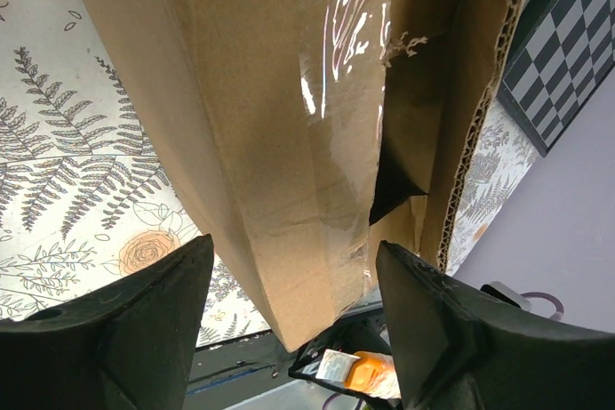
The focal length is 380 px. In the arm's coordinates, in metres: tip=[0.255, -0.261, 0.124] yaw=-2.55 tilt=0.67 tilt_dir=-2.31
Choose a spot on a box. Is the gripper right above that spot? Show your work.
Box: pixel (260, 65)
Going straight down, the gripper lands at: (297, 248)
Offset right in the picture ≈ -0.016 m
Offset up in the picture ≈ 0.080 m
Picture right, in the arm's axes = (cos(yaw), sin(yaw)) = (cos(-2.55), sin(-2.55)) = (-0.830, -0.558)
Picture up, in the arm's axes = (-sin(yaw), cos(yaw)) = (0.558, -0.830)
Move = offset right × picture right + offset up × picture up = -0.016 × (-0.830, -0.558) + 0.080 × (0.558, -0.830) = (0.058, -0.057) m
Target = tip + move = (0.255, -0.261) + (0.058, -0.057) = (0.313, -0.318) m
Distance to move = √(0.058² + (-0.057)²) = 0.081 m
Lined up (within 0.02 m)? 0.081 ≥ 0.02, so no
